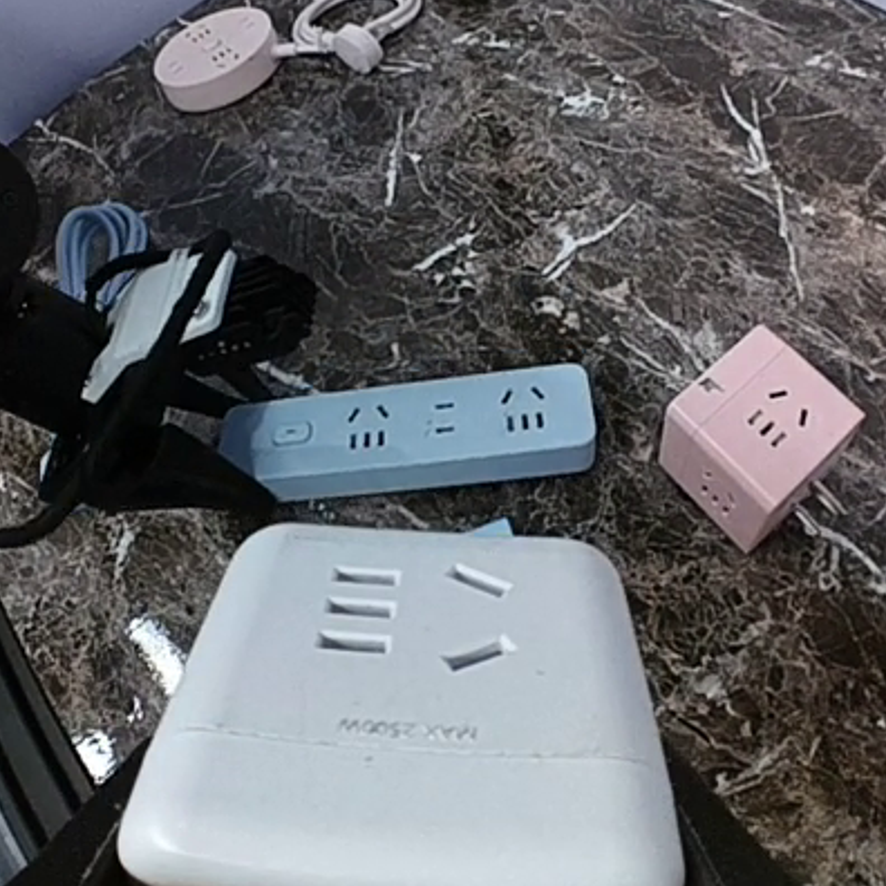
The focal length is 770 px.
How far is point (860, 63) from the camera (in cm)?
42.3
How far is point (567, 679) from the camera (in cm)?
8.2
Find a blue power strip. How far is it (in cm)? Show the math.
Location: (513, 423)
Endpoints: (401, 386), (414, 488)
Apparent span = √((414 − 401)² + (488 − 386)²) = 103 px
Actual span ≈ 4.7 cm
Depth = focal length × actual span / apparent span = 770 × 4.7 / 103 = 35.1 cm
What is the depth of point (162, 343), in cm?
26.9
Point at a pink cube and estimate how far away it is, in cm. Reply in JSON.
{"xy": [761, 428], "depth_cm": 26.8}
